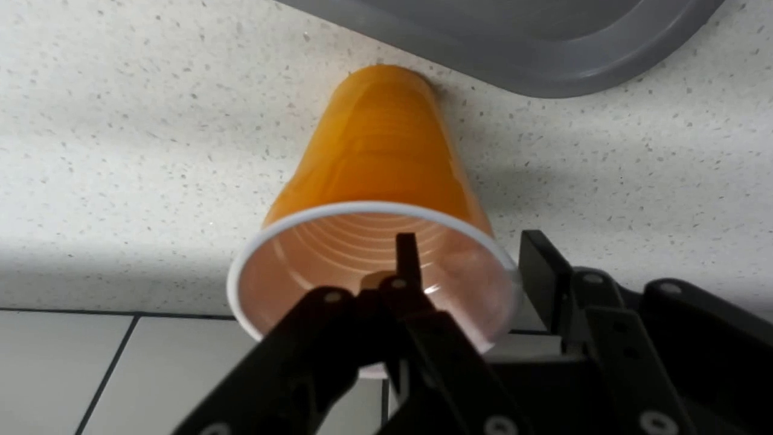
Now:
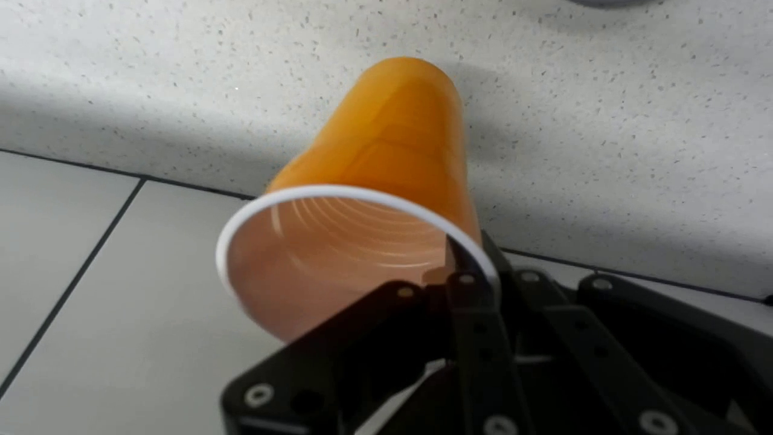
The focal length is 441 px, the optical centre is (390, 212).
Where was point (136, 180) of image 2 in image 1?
[130, 318]
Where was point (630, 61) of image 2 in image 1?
[619, 139]
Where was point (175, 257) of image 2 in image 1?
[173, 402]
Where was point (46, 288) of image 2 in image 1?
out of view
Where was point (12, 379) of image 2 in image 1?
out of view
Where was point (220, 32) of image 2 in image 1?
[182, 176]
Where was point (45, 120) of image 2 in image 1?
[31, 277]
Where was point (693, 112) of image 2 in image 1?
[702, 175]
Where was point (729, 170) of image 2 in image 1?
[757, 224]
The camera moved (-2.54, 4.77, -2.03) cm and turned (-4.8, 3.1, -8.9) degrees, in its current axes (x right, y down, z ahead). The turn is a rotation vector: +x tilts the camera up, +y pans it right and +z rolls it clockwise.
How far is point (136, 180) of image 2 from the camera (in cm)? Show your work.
Match in image 1: (130, 318)
Lens distortion: small
Without the rotation = (130, 318) rotated by (4.8, -3.1, 8.9) degrees = (90, 239)
Parallax in y = 239 - 180 = 59 px
Pixels from centre = 239 - 212 = 27 px
Depth = (focal length × move down - pixels from centre × move ahead) / parallax = (441 × 4.77 - 27 × (-2.03)) / 59 = (2103.57 - (-54.81)) / 59 = 2158.38 / 59 = 36.6 cm
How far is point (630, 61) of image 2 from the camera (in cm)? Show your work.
Match in image 1: (619, 139)
Lens distortion: small
Without the rotation = (619, 139) rotated by (4.8, -3.1, 8.9) degrees = (604, 137)
Parallax in y = 137 - 61 = 76 px
Pixels from centre = 137 - 212 = -75 px
Depth = (focal length × move down - pixels from centre × move ahead) / parallax = (441 × 4.77 - (-75) × (-2.03)) / 76 = (2103.57 - 152.25) / 76 = 1951.32 / 76 = 25.7 cm
